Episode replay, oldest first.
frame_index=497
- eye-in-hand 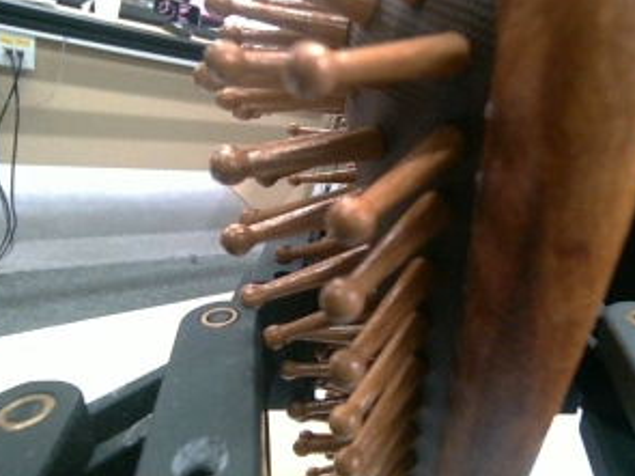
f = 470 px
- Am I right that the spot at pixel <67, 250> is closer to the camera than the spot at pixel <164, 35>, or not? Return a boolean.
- False
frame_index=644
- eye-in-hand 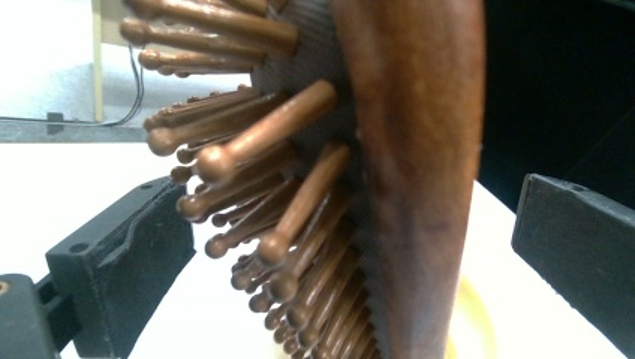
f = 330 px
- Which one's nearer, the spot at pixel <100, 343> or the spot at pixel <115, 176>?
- The spot at pixel <100, 343> is closest.
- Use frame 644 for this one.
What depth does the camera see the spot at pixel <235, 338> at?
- 0.20 meters.
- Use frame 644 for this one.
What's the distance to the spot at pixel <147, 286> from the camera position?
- It's 0.07 meters away.
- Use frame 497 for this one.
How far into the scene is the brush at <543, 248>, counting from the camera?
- I'd say 0.05 meters.
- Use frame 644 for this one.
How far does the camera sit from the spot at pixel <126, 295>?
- Looks like 0.06 meters.
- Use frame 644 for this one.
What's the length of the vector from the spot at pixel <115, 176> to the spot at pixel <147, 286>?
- Around 0.24 meters, point to point.
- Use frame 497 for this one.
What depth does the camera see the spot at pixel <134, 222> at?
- 1.82 meters, roughly.
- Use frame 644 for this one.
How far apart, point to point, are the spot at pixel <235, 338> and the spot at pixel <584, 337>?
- They're about 0.33 meters apart.
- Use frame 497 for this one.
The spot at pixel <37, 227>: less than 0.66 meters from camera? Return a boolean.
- False
